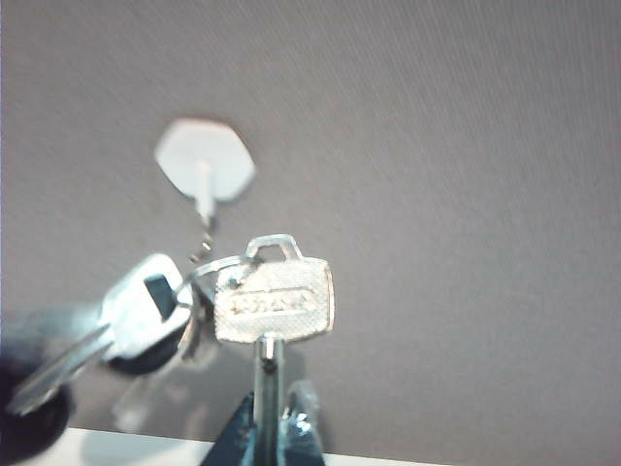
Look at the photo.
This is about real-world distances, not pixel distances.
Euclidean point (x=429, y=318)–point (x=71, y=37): 17.6 cm
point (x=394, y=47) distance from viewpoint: 12.8 cm
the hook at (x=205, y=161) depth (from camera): 15.1 cm
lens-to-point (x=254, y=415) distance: 8.8 cm
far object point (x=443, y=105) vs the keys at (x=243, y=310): Point (x=443, y=105)
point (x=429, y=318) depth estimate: 20.8 cm
